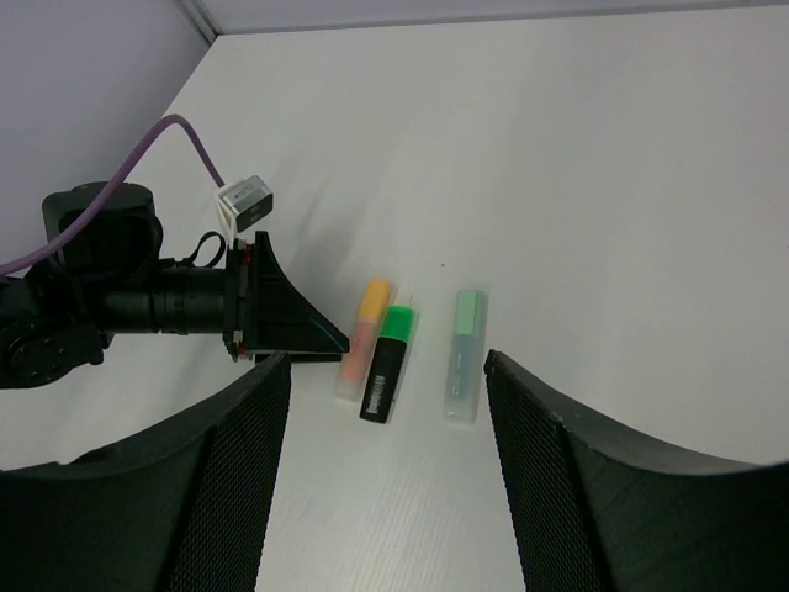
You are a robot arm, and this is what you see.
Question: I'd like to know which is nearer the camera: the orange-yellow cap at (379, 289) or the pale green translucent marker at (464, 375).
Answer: The pale green translucent marker, it seems.

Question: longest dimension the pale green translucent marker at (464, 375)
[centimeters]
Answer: Best guess, 11.3 centimeters.

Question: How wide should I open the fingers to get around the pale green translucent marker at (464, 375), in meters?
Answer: 0.026 meters

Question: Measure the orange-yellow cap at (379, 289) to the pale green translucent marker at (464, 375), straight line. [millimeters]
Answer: I get 118 millimeters.

